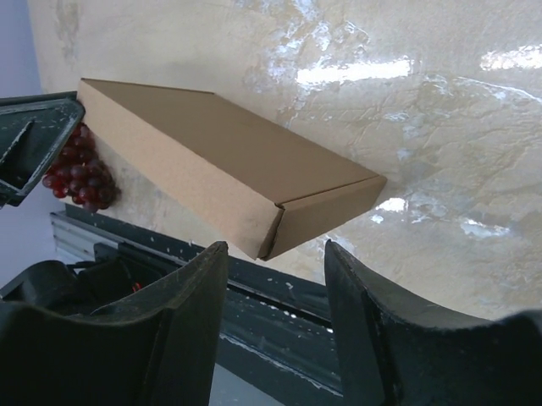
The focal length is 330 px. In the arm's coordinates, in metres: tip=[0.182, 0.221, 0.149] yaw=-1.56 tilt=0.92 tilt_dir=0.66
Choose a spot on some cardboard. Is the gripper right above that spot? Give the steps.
Cardboard: at (272, 189)
Where the gripper would land: (283, 244)
Gap right in the picture ≈ -0.011 m
Gap up in the picture ≈ 0.024 m
Picture right, in the arm's axes = (cos(yaw), sin(yaw)) = (cos(-1.56), sin(-1.56)) = (0.011, -1.000)
Picture up, in the arm's axes = (-sin(yaw), cos(yaw)) = (1.000, 0.011)
Move = gap right * picture right + gap up * picture up = -0.011 * (0.011, -1.000) + 0.024 * (1.000, 0.011) = (0.024, 0.011) m
New position = tip + move = (0.182, 0.221) + (0.024, 0.011) = (0.206, 0.232) m
Length of the move = sqrt(0.024^2 + 0.011^2) = 0.026 m
Lined up (within 0.02 m)? 0.026 >= 0.02, so no
